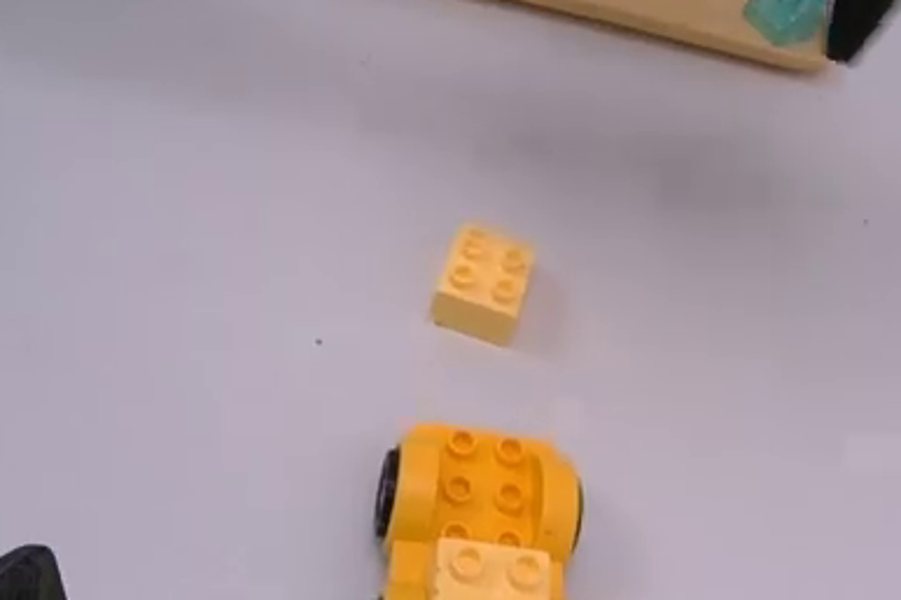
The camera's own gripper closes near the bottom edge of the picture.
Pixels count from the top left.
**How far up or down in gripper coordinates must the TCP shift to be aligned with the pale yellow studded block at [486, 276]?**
8.2 cm down

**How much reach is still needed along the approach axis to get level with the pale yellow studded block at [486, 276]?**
Roughly 23.3 cm

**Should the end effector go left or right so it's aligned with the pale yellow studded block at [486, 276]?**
Left

